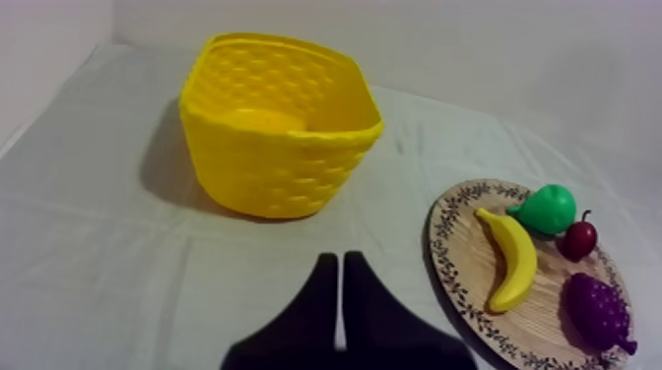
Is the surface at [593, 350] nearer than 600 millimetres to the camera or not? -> yes
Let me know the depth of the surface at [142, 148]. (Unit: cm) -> About 41.3 centimetres.
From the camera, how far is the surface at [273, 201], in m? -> 0.355 metres from the camera.
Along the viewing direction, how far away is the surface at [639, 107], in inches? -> Estimated at 28.9 inches.
